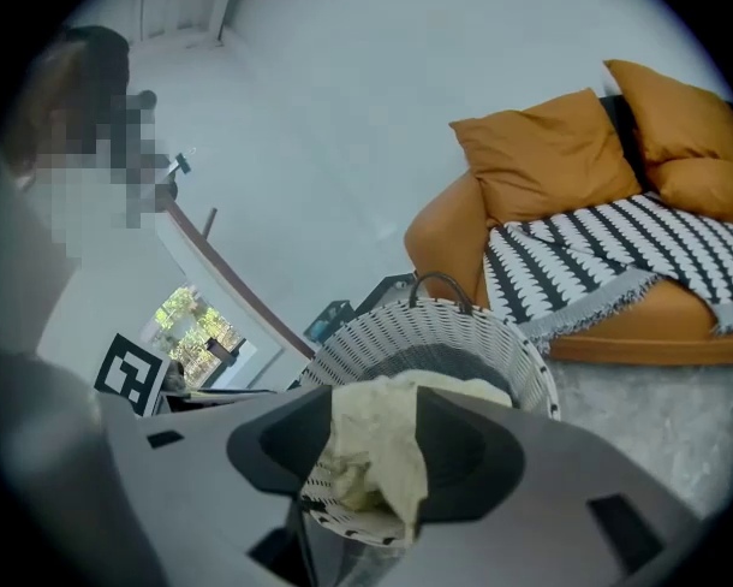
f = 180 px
- camera-to-basket @ (454, 332) distance (cm): 32.0
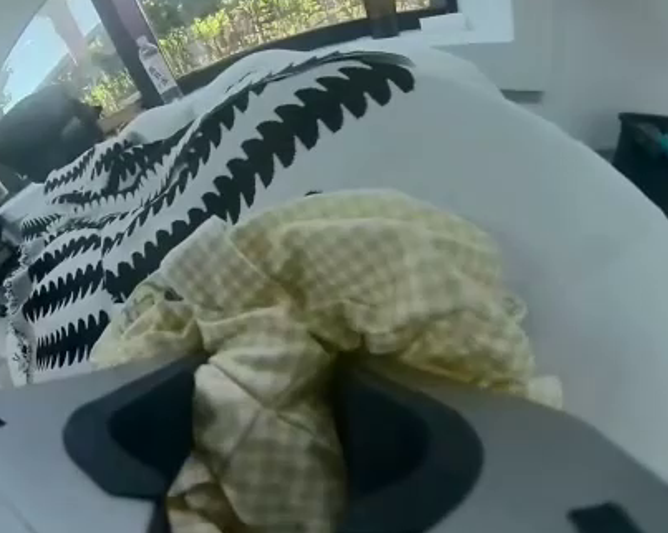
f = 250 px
- camera-to-spot at pixel (224, 422) distance (cm): 7.6
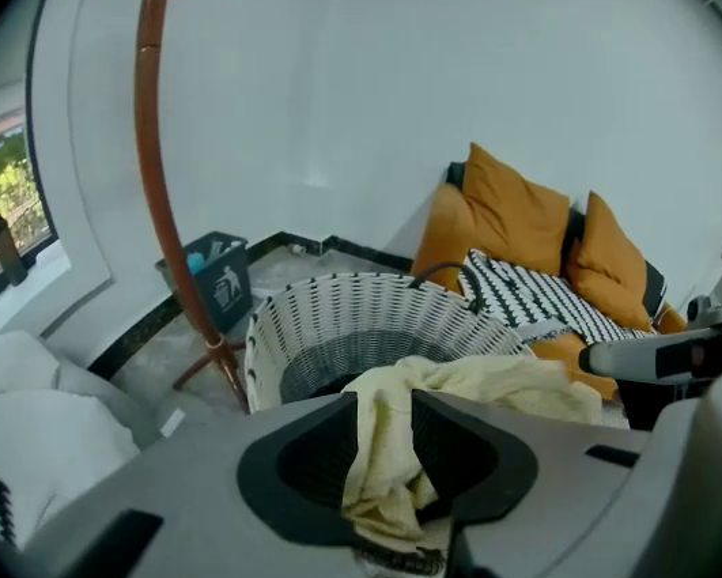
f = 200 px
- camera-to-small dark bin @ (216, 283) distance (cm): 55.7
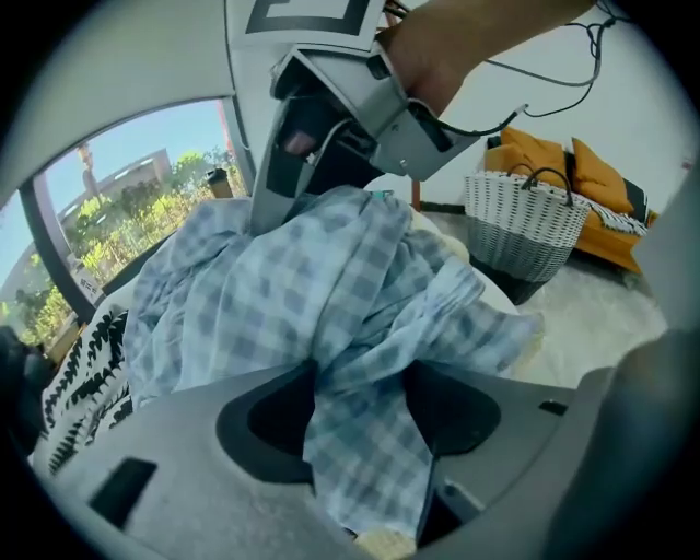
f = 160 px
- camera-to-spot at pixel (352, 182) distance (cm): 14.1
